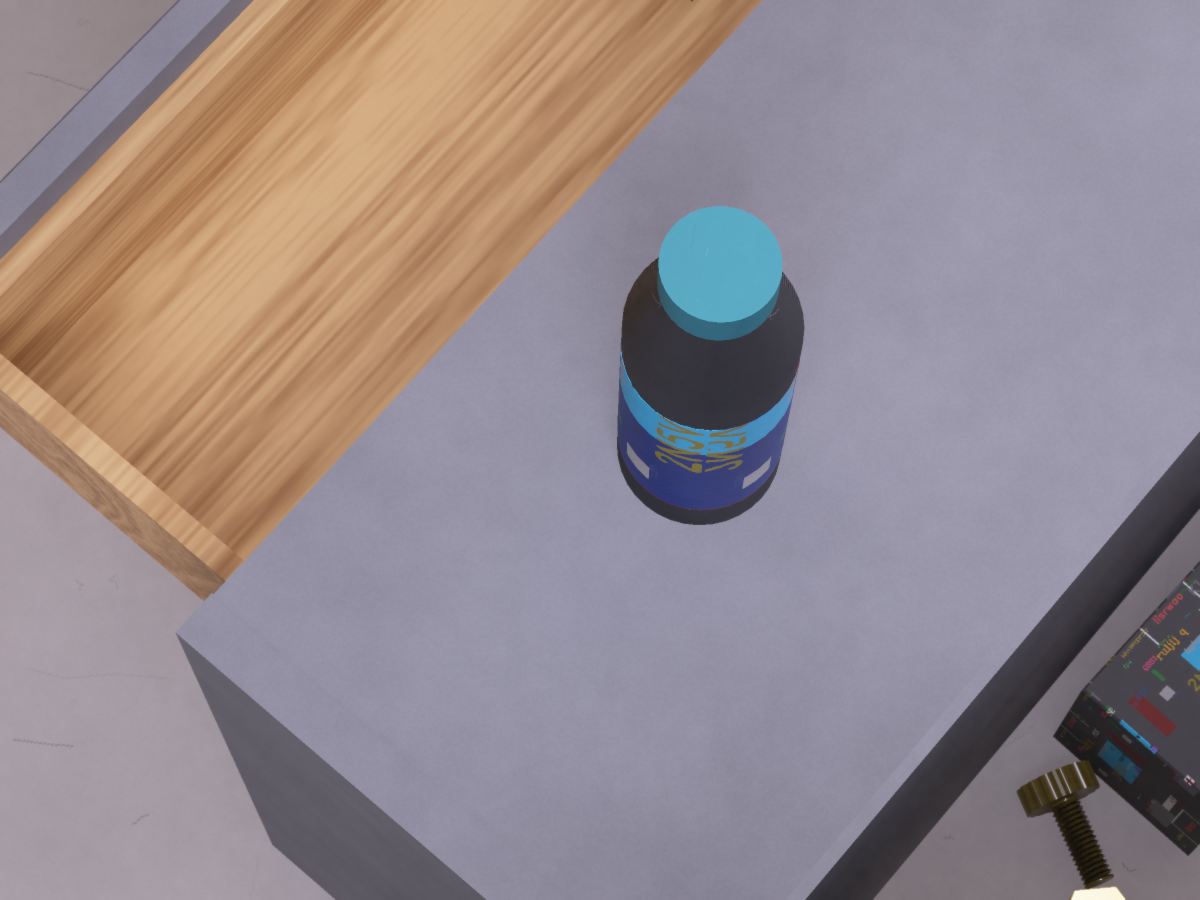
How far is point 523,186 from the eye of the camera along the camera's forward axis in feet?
3.503

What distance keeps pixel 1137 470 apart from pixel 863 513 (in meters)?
0.079

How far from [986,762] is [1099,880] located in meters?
0.061

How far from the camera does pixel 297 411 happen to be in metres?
1.044

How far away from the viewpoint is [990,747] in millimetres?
1174

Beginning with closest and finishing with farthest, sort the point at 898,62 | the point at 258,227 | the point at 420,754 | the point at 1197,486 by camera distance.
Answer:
1. the point at 420,754
2. the point at 898,62
3. the point at 258,227
4. the point at 1197,486

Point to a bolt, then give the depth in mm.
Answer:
(1069, 815), 1207 mm

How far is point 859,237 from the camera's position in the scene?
0.961 meters

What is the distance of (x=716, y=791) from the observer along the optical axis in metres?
0.911

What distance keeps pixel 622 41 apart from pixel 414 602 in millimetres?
242

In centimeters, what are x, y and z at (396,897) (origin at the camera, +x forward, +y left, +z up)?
(106.0, 6.5, -14.2)

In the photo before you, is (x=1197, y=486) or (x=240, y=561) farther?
(x=1197, y=486)

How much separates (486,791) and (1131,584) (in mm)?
385

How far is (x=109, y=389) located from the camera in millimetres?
1046

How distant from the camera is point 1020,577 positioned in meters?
0.930

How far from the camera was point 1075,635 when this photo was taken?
1.137 m

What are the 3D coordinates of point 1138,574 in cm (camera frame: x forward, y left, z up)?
(121.3, -19.6, -4.5)

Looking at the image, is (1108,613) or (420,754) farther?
(1108,613)
